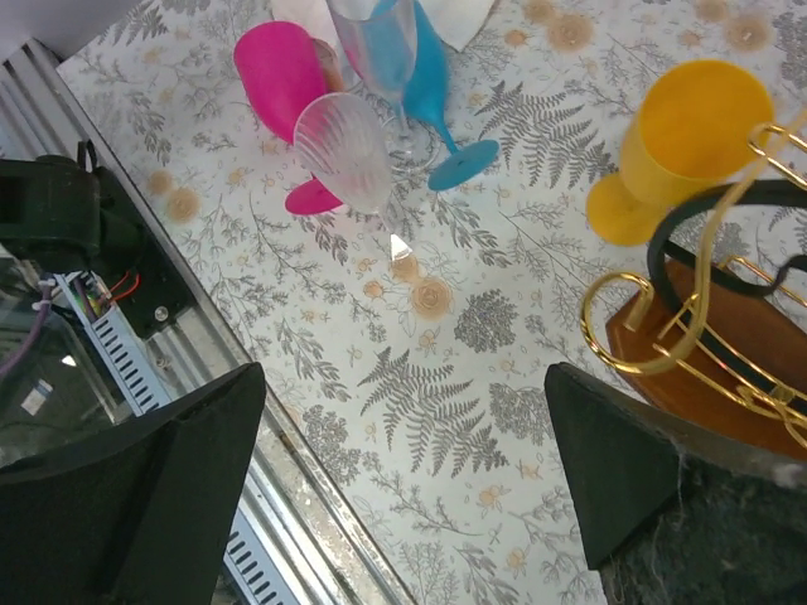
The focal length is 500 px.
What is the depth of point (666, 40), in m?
0.494
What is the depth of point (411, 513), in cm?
45.6
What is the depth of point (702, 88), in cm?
33.4
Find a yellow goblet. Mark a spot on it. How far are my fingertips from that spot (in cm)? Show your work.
Where the fingertips would meet: pixel (405, 369), depth: about 14.9 cm
Yellow goblet: pixel (685, 144), depth: about 38.0 cm
Forward = object depth - fingertip depth = 38.0 - 14.9 = 23.1 cm
Right of the fingertips: about 21.6 cm
Down from the fingertips: about -14.6 cm
Distance = sqrt(forward^2 + right^2 + down^2) = sqrt(23.1^2 + 21.6^2 + (-14.6)^2) = 34.8 cm
